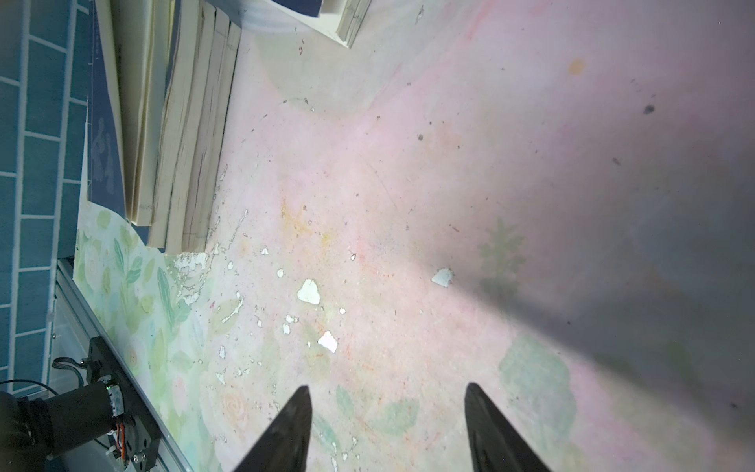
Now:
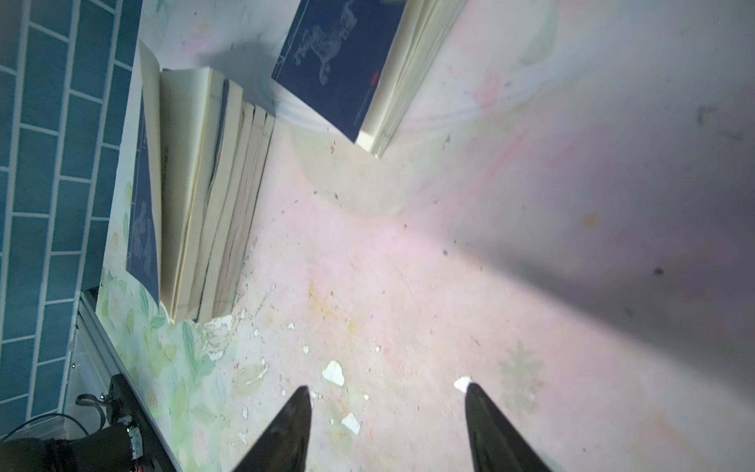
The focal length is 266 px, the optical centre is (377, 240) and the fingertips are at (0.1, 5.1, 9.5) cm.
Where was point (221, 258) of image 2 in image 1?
[188, 183]
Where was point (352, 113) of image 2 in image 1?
out of view
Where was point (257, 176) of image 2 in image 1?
[224, 94]
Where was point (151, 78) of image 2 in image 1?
out of view
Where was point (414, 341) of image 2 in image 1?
[390, 241]
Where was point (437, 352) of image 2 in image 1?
[414, 248]
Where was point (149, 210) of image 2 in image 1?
[109, 123]
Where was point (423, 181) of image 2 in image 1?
[396, 63]
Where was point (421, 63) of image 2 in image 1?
out of view
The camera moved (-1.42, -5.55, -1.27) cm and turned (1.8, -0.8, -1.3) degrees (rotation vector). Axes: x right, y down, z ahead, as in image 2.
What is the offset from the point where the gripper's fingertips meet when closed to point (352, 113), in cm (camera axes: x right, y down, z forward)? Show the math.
In image 1: out of view, so can't triangulate
Estimated depth ≈ 17.3 cm
Right of the camera ≈ -1.6 cm
Down from the camera ≈ -7.7 cm
Offset = (right, down, depth) − fingertips = (-1.6, -7.7, 17.3) − (0.1, 5.1, 9.5) = (-1.7, -12.8, 7.8) cm
If I closed now, would that point be between the fingertips? no
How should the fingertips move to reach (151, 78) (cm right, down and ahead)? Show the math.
In image 1: out of view, so can't triangulate
Estimated depth ≈ 20.2 cm
Right of the camera ≈ -17.2 cm
Down from the camera ≈ -11.6 cm
Offset = (right, down, depth) − fingertips = (-17.2, -11.6, 20.2) − (0.1, 5.1, 9.5) = (-17.3, -16.7, 10.7) cm
If I closed now, would that point be between the fingertips? no
